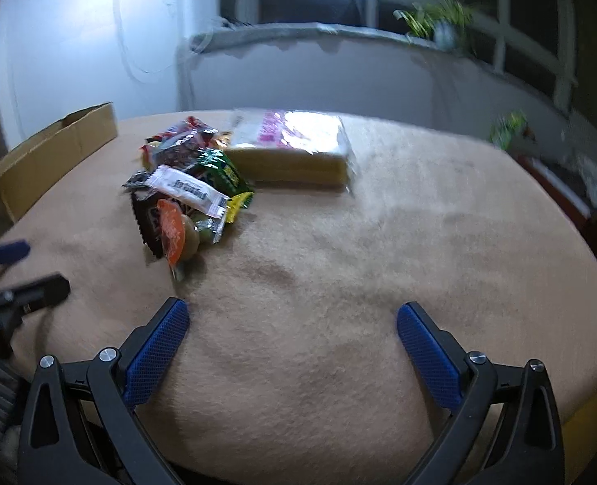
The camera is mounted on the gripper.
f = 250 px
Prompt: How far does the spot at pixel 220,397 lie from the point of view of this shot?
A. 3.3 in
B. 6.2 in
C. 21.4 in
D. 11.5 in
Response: A

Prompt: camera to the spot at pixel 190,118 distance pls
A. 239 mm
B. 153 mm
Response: A

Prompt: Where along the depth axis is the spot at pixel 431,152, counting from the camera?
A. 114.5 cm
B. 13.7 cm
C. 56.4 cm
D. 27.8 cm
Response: D

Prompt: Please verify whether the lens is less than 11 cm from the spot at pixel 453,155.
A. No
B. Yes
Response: A

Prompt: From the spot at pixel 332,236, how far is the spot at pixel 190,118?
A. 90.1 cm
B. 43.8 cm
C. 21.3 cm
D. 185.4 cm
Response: C

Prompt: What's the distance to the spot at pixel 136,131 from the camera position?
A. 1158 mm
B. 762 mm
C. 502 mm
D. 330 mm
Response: D

